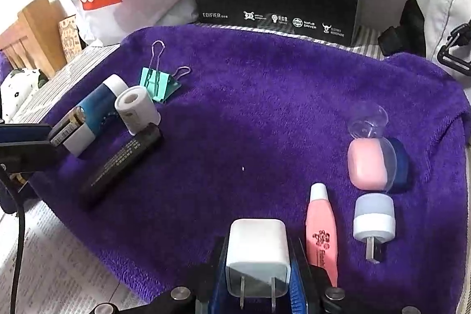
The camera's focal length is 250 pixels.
Input: The purple towel at column 253, row 128 is where the small white plastic wall charger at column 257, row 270 needs to go. Does it have to move closer to the camera or farther from the camera?
Output: farther
Input: is a 5 cm opening between the fingers wide enough for the small white plastic wall charger?
Output: Yes.
Input: Direction in the image for moving the purple towel at column 253, row 128 to the small white plastic wall charger? Answer up or down.
Output: down
